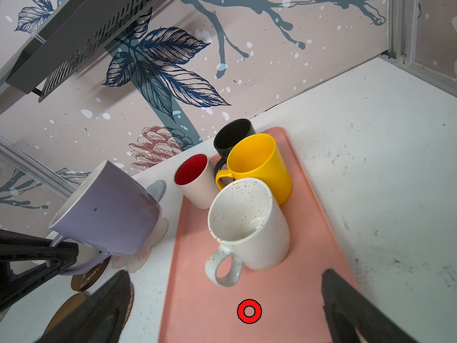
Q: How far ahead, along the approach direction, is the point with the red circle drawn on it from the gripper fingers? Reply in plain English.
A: Close to 81 mm.
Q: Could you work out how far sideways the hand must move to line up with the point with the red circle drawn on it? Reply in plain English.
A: 32 mm to the right to line up with the point with the red circle drawn on it.
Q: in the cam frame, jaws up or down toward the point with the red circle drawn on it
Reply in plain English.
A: Move the hand down.
